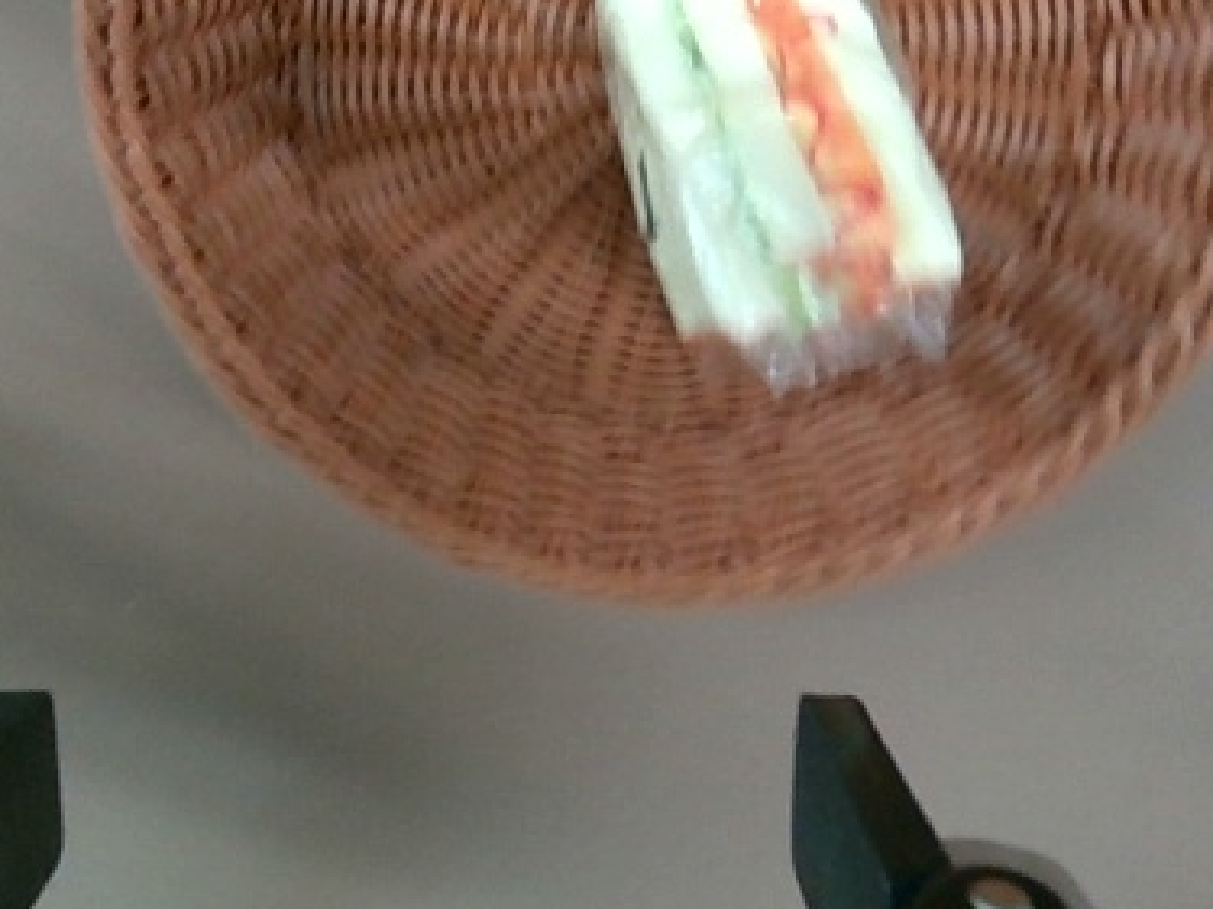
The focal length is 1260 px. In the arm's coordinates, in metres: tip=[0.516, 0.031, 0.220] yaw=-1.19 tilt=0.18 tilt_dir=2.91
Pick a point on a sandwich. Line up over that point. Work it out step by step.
Sandwich: pixel (764, 69)
Going straight down, the gripper lands at: (557, 271)
Error right in the image ≈ 0.048 m
Error up in the image ≈ 0.068 m
Image right, in the arm's axes = (cos(yaw), sin(yaw)) = (cos(-1.19), sin(-1.19)) = (0.372, -0.928)
Image up, in the arm's axes = (-sin(yaw), cos(yaw)) = (0.928, 0.372)
Move = error right * image right + error up * image up = 0.048 * (0.372, -0.928) + 0.068 * (0.928, 0.372) = (0.081, -0.019) m
New position = tip + move = (0.516, 0.031) + (0.081, -0.019) = (0.597, 0.012) m
Distance to move = sqrt(0.081^2 + (-0.019)^2) = 0.083 m
Already lined up (within 0.02 m)? 0.083 >= 0.02, so no
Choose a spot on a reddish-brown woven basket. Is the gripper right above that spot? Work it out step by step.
Reddish-brown woven basket: pixel (299, 166)
Going straight down, the gripper lands at: (557, 271)
Error right in the image ≈ -0.073 m
Error up in the image ≈ 0.030 m
Image right, in the arm's axes = (cos(yaw), sin(yaw)) = (cos(-1.19), sin(-1.19)) = (0.372, -0.928)
Image up, in the arm's axes = (-sin(yaw), cos(yaw)) = (0.928, 0.372)
Move = error right * image right + error up * image up = -0.073 * (0.372, -0.928) + 0.030 * (0.928, 0.372) = (0.001, 0.079) m
New position = tip + move = (0.516, 0.031) + (0.001, 0.079) = (0.517, 0.110) m
Distance to move = sqrt(0.001^2 + 0.079^2) = 0.079 m
Lined up (within 0.02 m)? 0.079 >= 0.02, so no
